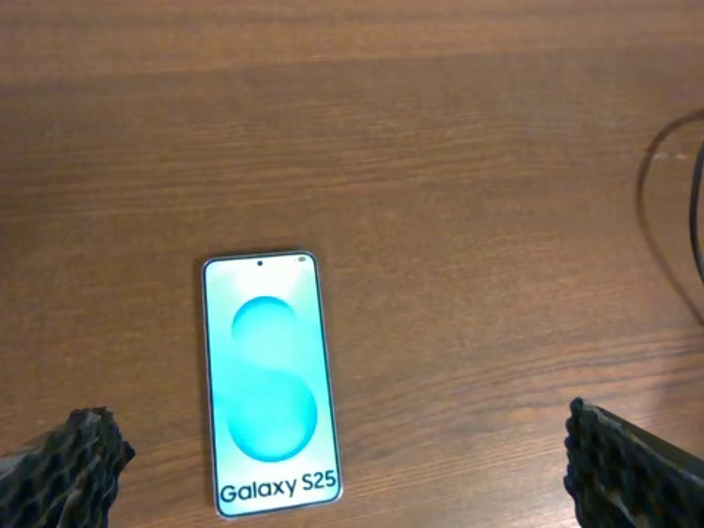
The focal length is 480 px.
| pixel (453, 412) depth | 12 in. |
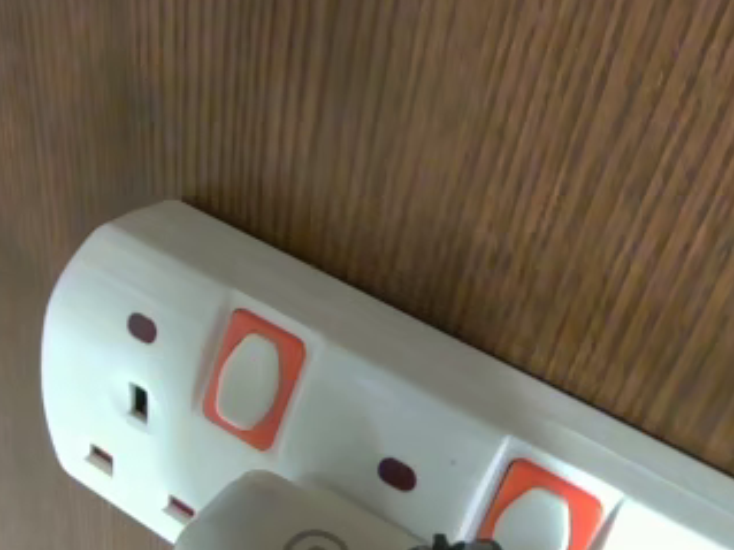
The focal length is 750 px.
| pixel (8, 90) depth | 7 in. |
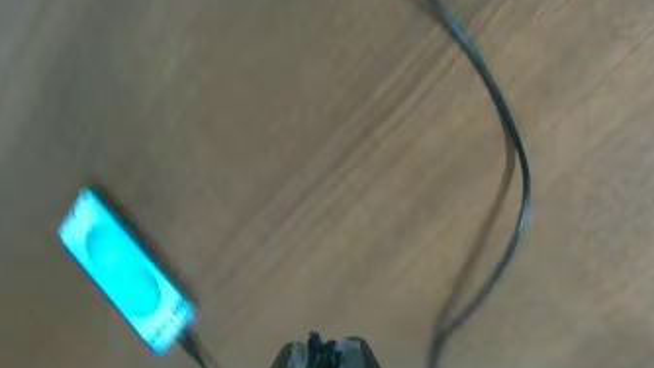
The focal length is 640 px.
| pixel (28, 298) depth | 25 in. |
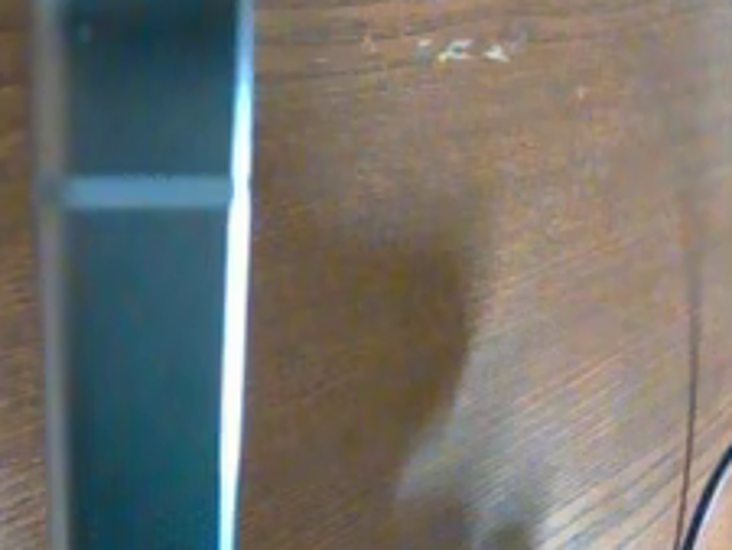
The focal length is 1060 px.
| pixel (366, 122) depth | 9 in. |
